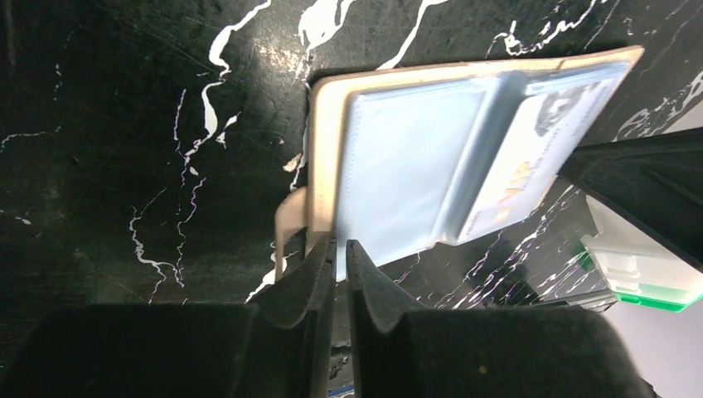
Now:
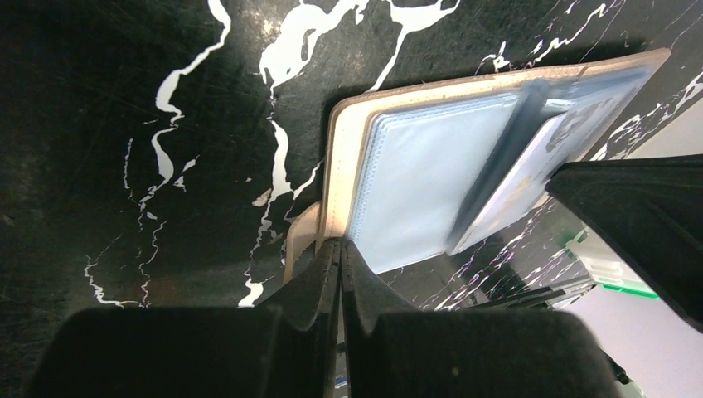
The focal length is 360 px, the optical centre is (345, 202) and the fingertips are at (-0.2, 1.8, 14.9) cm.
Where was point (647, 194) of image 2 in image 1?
[648, 163]
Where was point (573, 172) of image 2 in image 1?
[580, 153]
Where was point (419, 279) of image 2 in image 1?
[431, 277]
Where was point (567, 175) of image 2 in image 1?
[575, 156]
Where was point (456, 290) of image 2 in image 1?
[471, 291]
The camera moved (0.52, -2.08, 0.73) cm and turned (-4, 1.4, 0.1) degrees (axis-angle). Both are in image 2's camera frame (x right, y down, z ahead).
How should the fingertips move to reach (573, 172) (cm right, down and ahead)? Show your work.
Match in image 1: (580, 153)
Lens distortion: small
With the camera's turn undone = (580, 153) rotated by (4, -1.4, -0.1) degrees = (570, 128)
Shift in y = 128 - 172 = -44 px
Pixels from centre = 128 - 202 = -74 px
Depth = (focal length × move down - pixels from centre × move ahead) / shift = (360 × (-2.08) - (-74) × 0.73) / (-44) = (-748.8 - (-54.02)) / (-44) = -694.78 / (-44) = 15.8 cm
Right of the camera = (x - centre x) × depth / focal length = (573 - 345) × 15.8 / 360 = 10.0 cm
Down from the camera = (y - centre y) × depth / focal length = (172 - 202) × 15.8 / 360 = -1.3 cm
Offset = (right, down, depth) - fingertips = (10.0, -1.3, 15.8) - (-0.2, 1.8, 14.9) = (10.2, -3.1, 0.9) cm
If I closed now, would that point be between the fingertips? no
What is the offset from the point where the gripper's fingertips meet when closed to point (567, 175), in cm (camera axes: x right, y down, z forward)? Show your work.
Match in image 1: (575, 156)
Lens distortion: small
With the camera's turn undone = (575, 156) rotated by (4, -1.4, -0.1) degrees = (565, 131)
Shift in y = 131 - 175 = -44 px
Pixels from centre = 131 - 202 = -71 px
Depth = (focal length × move down - pixels from centre × move ahead) / shift = (360 × (-2.08) - (-71) × 0.73) / (-44) = (-748.8 - (-51.83)) / (-44) = -696.97 / (-44) = 15.8 cm
Right of the camera ≈ 9.9 cm
Down from the camera ≈ -1.2 cm
Offset = (right, down, depth) - fingertips = (9.9, -1.2, 15.8) - (-0.2, 1.8, 14.9) = (10.1, -3.0, 0.9) cm
If I closed now, would that point be between the fingertips? no
